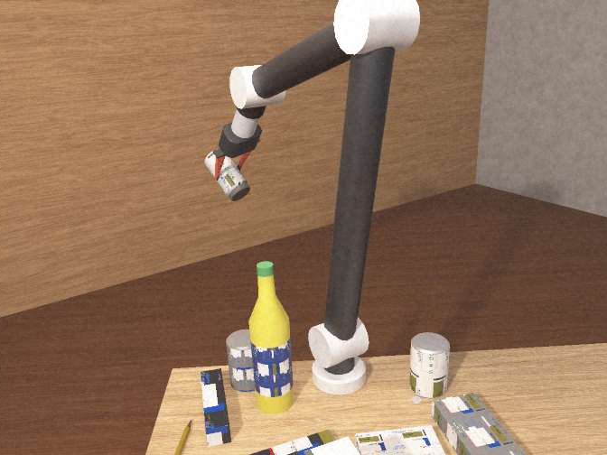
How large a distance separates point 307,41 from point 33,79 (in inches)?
86.50

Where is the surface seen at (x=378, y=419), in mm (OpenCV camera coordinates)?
(142, 363, 1006)

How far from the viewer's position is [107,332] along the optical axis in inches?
102.99

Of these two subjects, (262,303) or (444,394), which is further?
(444,394)

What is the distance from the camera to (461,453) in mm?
902

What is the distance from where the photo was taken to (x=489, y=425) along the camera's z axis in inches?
36.42

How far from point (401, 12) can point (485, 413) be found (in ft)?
2.274

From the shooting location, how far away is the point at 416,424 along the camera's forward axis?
0.989 meters

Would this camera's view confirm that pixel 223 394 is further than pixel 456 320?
No

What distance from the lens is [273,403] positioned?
3.358 feet

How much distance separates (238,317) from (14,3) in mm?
1831

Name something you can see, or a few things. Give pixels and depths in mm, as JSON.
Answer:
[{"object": "bottle", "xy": [271, 347], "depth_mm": 978}, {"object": "can", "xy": [240, 361], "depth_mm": 1065}, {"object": "jar", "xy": [228, 178], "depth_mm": 1381}]

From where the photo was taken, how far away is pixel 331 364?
3.438 ft

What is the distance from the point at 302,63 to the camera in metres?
0.915

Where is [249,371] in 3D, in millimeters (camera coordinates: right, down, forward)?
(-109, 292, 1075)

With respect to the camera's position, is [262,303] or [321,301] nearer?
[262,303]

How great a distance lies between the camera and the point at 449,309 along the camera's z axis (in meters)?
2.690

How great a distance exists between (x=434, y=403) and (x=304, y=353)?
1435mm
